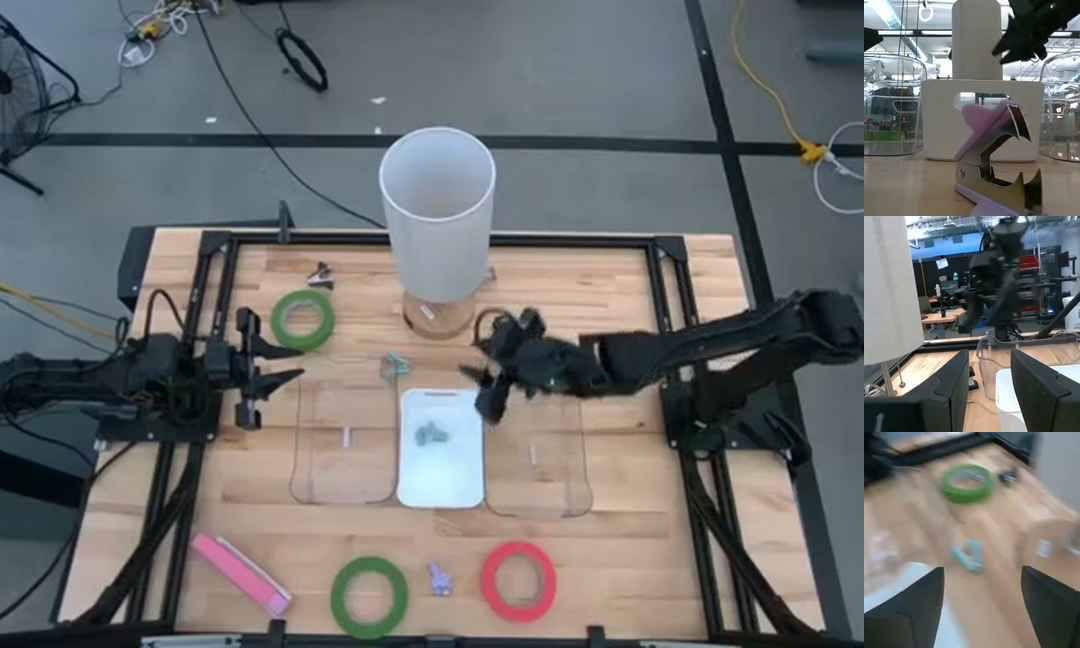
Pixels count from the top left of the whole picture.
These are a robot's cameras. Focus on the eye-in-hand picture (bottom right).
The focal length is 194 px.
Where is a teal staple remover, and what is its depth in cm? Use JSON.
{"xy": [968, 558], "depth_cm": 32.5}
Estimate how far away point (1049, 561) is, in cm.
27.8
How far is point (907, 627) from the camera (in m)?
0.054
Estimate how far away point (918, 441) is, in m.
0.603
